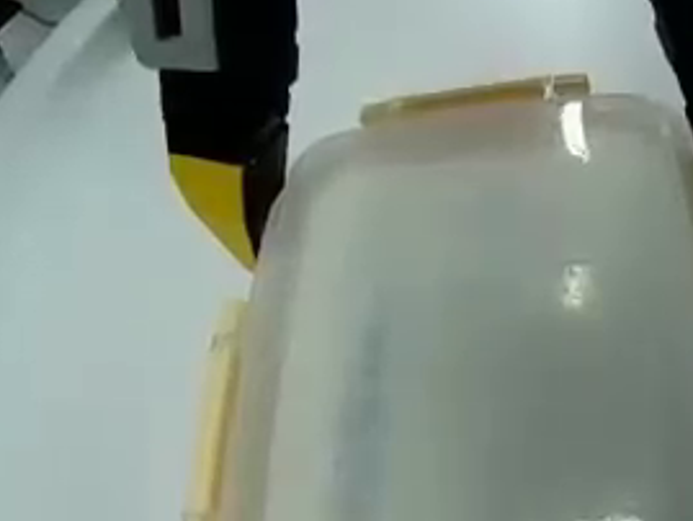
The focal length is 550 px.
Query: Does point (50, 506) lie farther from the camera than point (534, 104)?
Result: Yes.
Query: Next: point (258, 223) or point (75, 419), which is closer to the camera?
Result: I'd say point (258, 223).
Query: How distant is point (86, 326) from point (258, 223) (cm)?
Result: Looks like 20.2 cm.
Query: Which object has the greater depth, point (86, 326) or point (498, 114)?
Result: The more distant is point (86, 326).
